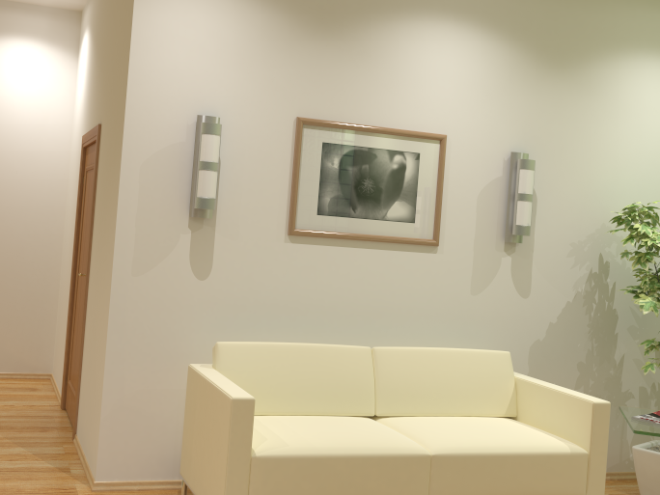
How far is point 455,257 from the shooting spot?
5470 mm

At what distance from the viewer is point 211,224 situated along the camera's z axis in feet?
15.9

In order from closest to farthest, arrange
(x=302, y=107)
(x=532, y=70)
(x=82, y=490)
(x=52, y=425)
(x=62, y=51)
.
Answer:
(x=82, y=490), (x=302, y=107), (x=532, y=70), (x=52, y=425), (x=62, y=51)

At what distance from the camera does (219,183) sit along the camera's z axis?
16.0 ft

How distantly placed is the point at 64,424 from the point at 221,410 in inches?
100

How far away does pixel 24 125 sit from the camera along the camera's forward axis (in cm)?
743

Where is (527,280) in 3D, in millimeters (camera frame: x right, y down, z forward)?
(1275, 210, 5679)

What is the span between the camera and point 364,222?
5217mm

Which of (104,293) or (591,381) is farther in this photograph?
(591,381)

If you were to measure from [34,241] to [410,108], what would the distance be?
3.93 m

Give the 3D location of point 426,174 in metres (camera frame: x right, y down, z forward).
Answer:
(0.59, -0.46, 5.36)

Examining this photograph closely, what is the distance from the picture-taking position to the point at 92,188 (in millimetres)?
5831

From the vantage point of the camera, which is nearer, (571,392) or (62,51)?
(571,392)

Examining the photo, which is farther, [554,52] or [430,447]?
[554,52]

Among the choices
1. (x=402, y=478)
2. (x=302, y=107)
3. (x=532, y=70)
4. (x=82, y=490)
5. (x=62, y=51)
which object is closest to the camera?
(x=402, y=478)

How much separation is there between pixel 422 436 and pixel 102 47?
3.43 metres

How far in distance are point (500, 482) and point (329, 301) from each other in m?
1.42

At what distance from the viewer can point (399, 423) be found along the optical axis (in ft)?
15.5

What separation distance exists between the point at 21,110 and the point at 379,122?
12.4 ft

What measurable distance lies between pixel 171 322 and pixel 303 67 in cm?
168

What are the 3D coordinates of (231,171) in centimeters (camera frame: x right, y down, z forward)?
(-57, -44, 489)

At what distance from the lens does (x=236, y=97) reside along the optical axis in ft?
16.0

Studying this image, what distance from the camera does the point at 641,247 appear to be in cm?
573
